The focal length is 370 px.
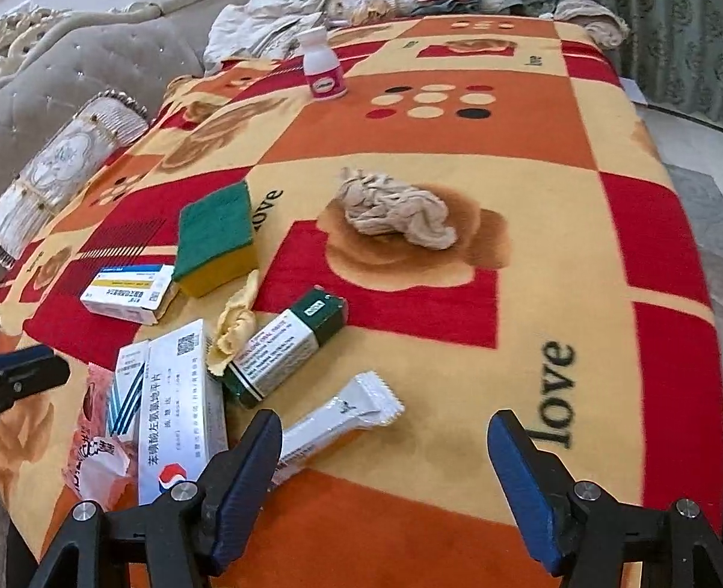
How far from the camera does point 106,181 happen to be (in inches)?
27.75

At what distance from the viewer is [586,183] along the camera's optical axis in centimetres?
24.1

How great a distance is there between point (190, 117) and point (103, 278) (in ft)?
2.101

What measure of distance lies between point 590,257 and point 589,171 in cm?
10.3

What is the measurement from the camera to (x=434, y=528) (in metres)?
0.132

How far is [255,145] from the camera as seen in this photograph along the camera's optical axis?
16.37 inches

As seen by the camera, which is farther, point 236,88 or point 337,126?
point 236,88

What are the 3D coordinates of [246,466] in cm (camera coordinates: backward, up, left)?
(-8.7, -4.5, 3.1)

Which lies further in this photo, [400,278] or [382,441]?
[400,278]

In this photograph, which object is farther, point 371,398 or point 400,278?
point 400,278

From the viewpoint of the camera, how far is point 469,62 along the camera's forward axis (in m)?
0.464

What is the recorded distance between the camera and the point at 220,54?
4.063ft

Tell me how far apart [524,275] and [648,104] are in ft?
6.435

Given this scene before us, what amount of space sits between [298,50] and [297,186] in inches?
53.36

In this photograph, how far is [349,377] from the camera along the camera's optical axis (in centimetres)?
19.0

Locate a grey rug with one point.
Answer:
(719, 250)

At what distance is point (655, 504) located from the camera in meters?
0.105

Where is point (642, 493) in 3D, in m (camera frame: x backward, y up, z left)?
(-0.111, -0.086, -0.125)
